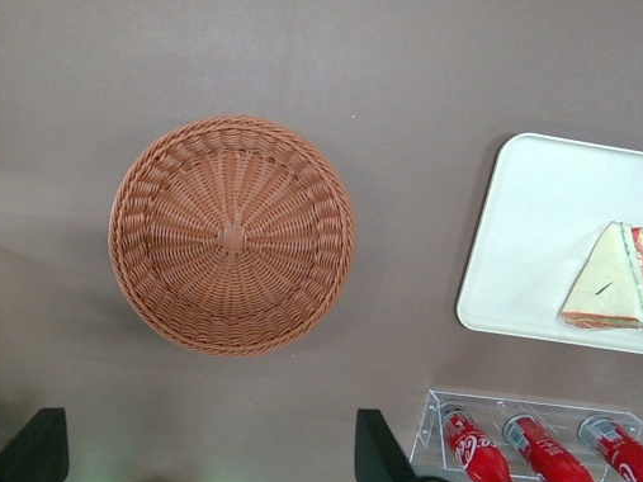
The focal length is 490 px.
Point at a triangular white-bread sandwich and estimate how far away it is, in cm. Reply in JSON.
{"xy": [613, 289], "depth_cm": 63.9}
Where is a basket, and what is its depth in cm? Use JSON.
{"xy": [230, 236], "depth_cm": 63.0}
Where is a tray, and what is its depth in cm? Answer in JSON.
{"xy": [557, 189], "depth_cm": 62.7}
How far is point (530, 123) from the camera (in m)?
0.609
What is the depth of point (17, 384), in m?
0.693
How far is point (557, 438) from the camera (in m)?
0.716
